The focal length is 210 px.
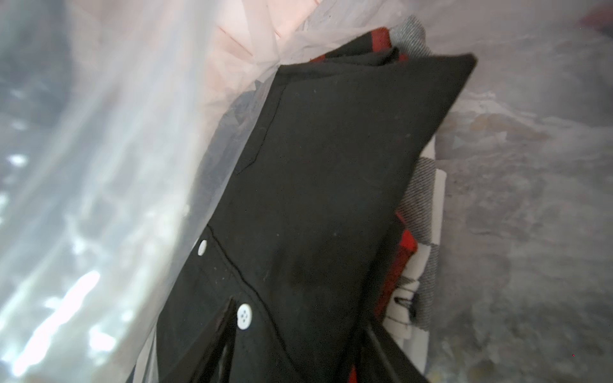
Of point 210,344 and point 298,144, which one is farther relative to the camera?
point 298,144

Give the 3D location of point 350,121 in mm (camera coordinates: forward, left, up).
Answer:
(115, -30, 34)

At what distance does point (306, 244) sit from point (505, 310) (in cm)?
8.8

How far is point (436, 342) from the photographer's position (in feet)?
0.344

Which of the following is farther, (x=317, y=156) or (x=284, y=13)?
(x=284, y=13)

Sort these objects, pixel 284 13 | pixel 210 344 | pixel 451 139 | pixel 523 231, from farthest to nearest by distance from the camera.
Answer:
pixel 284 13, pixel 451 139, pixel 523 231, pixel 210 344

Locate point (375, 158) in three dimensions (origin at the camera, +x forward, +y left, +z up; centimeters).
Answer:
(9.8, -3.7, 1.3)

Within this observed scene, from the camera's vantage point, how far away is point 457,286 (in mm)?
104

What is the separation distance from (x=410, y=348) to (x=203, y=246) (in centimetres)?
16.8

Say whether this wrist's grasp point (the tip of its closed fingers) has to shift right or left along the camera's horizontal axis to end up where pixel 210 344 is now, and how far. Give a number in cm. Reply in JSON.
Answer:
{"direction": "left", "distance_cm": 2.6}

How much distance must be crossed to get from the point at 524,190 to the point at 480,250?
0.031m

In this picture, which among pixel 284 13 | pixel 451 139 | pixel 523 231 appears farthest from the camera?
pixel 284 13

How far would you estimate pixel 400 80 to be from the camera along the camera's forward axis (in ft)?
0.328

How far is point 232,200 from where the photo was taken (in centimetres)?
18.7

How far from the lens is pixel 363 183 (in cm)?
9.8

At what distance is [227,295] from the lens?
142mm

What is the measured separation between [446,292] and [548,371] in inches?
1.42

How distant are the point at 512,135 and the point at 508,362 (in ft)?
0.303

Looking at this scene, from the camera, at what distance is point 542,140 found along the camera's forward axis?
9.4cm

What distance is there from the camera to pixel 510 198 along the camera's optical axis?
9.7 cm

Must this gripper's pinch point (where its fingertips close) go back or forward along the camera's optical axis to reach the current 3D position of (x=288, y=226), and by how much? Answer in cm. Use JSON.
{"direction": "forward", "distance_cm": 2.8}

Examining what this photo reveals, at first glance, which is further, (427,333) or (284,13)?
(284,13)

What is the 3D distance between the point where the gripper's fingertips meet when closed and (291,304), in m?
0.009

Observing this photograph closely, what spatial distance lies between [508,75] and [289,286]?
0.492ft

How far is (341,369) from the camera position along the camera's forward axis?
0.080 meters

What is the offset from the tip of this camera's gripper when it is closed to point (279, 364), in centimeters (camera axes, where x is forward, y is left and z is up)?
(0.2, 0.7, -2.4)

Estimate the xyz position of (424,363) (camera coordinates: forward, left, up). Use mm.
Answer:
(105, -64, -80)
